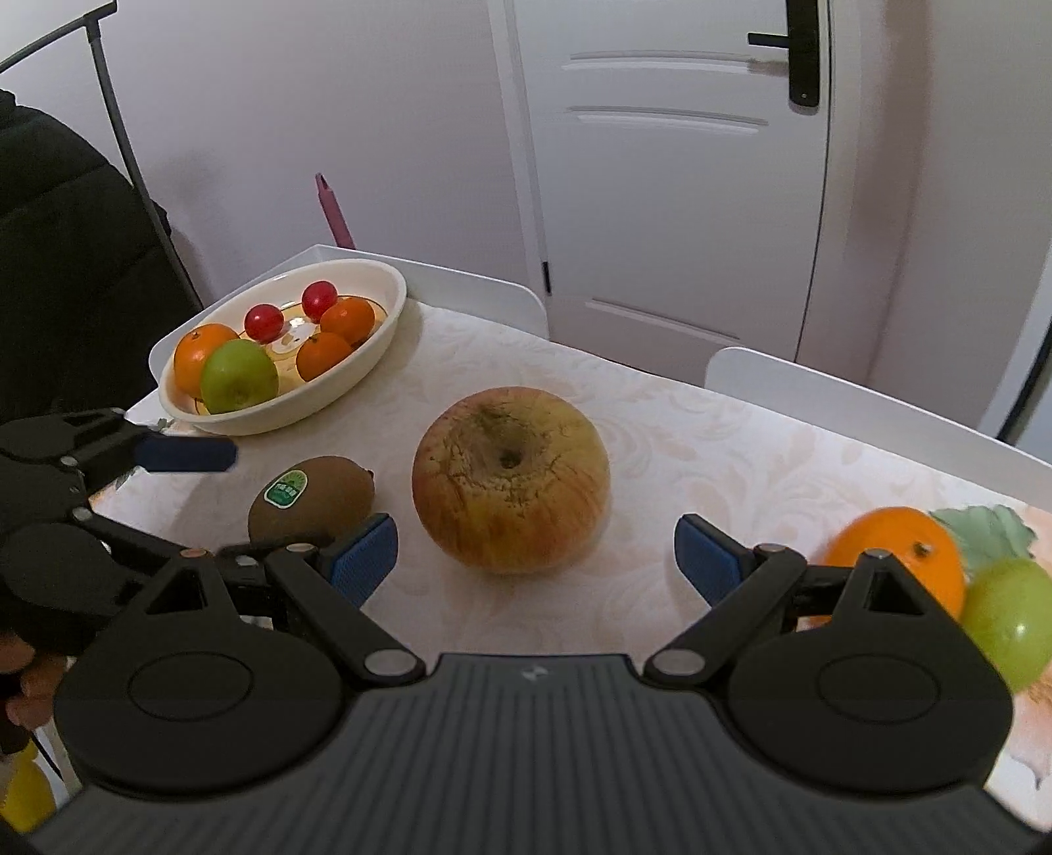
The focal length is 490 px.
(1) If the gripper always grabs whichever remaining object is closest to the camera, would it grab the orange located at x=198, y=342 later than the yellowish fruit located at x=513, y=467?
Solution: Yes
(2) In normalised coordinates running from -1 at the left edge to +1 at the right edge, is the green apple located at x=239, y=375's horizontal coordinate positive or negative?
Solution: Negative
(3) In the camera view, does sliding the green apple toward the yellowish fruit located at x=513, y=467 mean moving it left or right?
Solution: Right
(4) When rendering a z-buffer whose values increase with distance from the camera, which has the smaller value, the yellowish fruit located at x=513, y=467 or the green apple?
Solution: The yellowish fruit
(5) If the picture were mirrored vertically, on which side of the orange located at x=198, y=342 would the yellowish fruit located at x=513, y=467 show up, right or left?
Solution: Right
